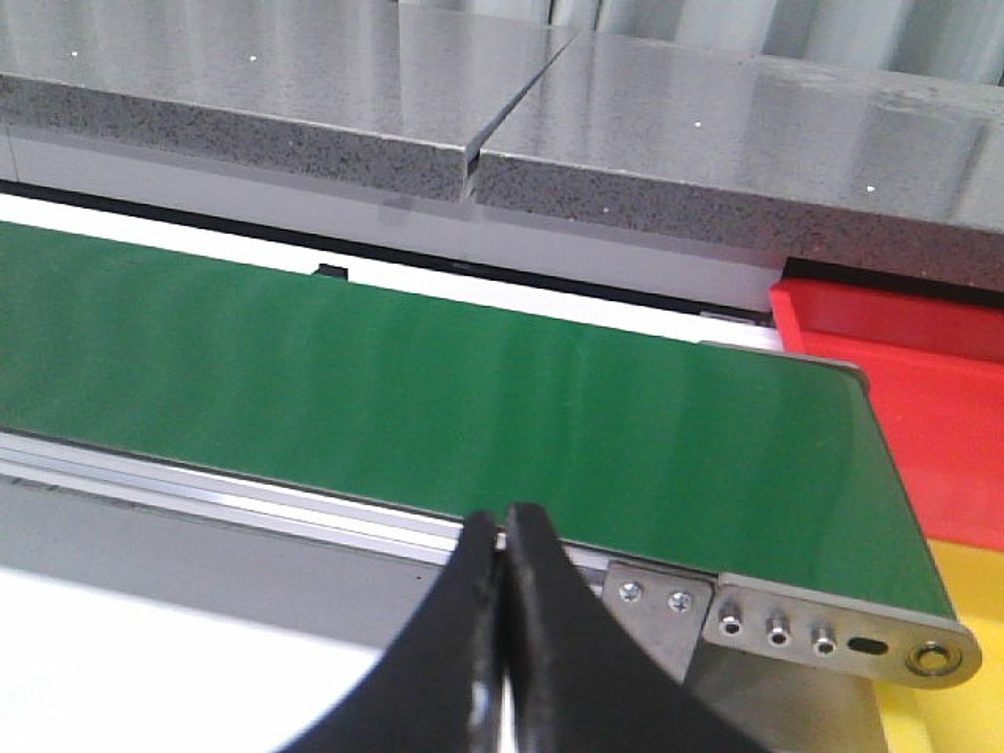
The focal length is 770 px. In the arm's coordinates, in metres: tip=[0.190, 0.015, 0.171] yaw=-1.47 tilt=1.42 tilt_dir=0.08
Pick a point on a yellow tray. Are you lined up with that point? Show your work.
Yellow tray: at (956, 714)
Going straight down, the gripper lands: below the picture
Error right in the picture ≈ 0.181 m
Error up in the picture ≈ 0.102 m
Picture right, in the arm's axes = (cos(yaw), sin(yaw)) = (cos(-1.47), sin(-1.47)) = (0.101, -0.995)
Picture up, in the arm's axes = (-sin(yaw), cos(yaw)) = (0.995, 0.101)
Move = error right × picture right + error up × picture up = 0.181 × (0.101, -0.995) + 0.102 × (0.995, 0.101) = (0.120, -0.170) m
Goal = tip + move = (0.190, 0.015) + (0.120, -0.170) = (0.310, -0.155) m
Length of the move = √(0.120² + (-0.170)²) = 0.208 m
Lined up (within 0.02 m)? 0.208 ≥ 0.02, so no
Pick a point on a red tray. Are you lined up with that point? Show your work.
Red tray: at (893, 391)
Going straight down, the gripper lands: below the picture
Error right in the picture ≈ 0.255 m
Error up in the picture ≈ 0.326 m
Picture right, in the arm's axes = (cos(yaw), sin(yaw)) = (cos(-1.47), sin(-1.47)) = (0.101, -0.995)
Picture up, in the arm's axes = (-sin(yaw), cos(yaw)) = (0.995, 0.101)
Move = error right × picture right + error up × picture up = 0.255 × (0.101, -0.995) + 0.326 × (0.995, 0.101) = (0.350, -0.221) m
Goal = tip + move = (0.190, 0.015) + (0.350, -0.221) = (0.540, -0.206) m
Length of the move = √(0.350² + (-0.221)²) = 0.414 m
Lined up (within 0.02 m)? 0.414 ≥ 0.02, so no
